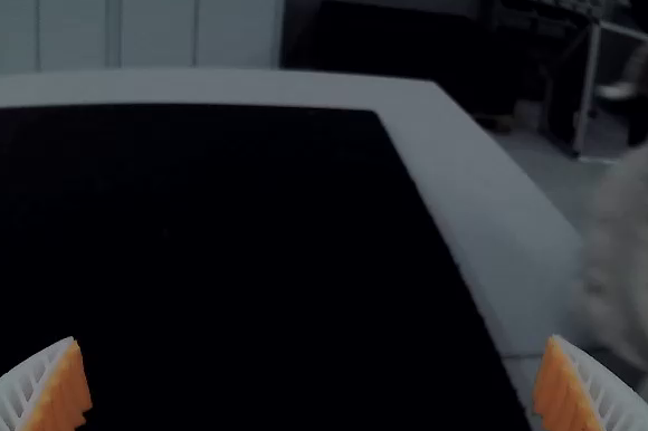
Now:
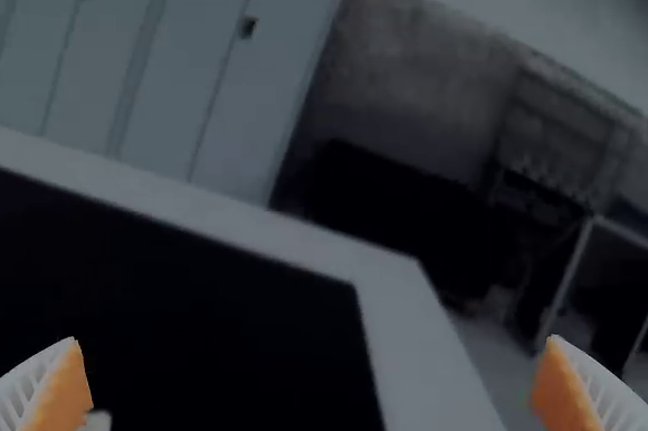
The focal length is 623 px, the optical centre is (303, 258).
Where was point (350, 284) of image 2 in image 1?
[374, 114]
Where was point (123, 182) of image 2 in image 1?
[123, 79]
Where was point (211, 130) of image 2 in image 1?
[204, 16]
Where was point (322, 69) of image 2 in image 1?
out of view
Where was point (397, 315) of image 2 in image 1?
[429, 135]
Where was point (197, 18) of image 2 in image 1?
out of view
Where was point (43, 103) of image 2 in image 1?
[31, 42]
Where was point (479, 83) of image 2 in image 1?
out of view
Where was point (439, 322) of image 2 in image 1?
[473, 134]
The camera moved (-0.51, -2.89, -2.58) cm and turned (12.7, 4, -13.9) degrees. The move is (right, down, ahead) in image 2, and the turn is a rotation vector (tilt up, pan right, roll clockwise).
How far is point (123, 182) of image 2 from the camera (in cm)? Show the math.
Match in image 1: (123, 79)
Lens distortion: too large to triangulate
Depth by eye ≈ 101.4 cm
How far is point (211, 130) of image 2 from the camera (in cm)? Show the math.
Match in image 1: (204, 16)
Lens distortion: too large to triangulate
Depth by eye ≈ 330.4 cm
